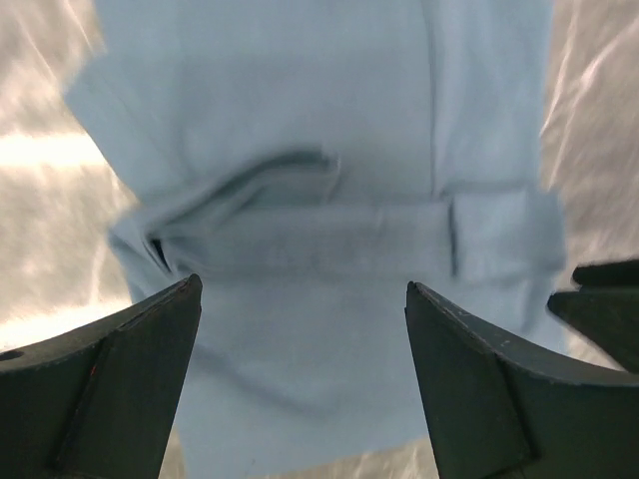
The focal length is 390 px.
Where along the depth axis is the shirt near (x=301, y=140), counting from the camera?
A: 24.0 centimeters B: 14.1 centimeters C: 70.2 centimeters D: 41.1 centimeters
A
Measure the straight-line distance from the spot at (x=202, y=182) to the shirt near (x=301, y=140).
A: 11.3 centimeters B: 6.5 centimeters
B
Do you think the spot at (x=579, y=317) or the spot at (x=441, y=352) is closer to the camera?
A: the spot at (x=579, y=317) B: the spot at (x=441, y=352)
B
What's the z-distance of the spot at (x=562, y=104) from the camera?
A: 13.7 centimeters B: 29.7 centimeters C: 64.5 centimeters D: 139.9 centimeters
B
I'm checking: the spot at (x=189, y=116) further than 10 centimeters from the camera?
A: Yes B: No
A
